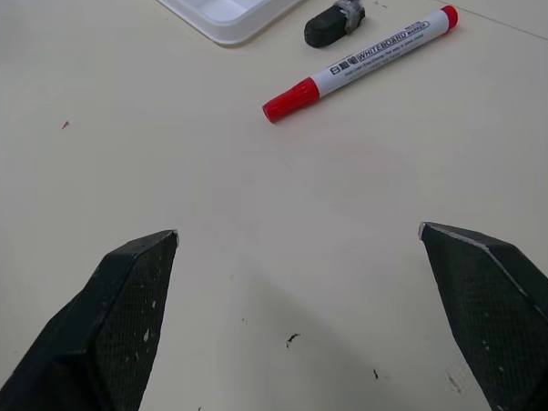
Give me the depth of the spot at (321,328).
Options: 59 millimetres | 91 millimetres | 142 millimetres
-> 142 millimetres
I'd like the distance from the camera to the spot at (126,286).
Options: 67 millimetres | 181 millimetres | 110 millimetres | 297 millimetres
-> 67 millimetres
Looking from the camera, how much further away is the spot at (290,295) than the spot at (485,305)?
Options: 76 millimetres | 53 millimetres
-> 76 millimetres
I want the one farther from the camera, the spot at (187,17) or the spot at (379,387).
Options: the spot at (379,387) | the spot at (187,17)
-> the spot at (187,17)
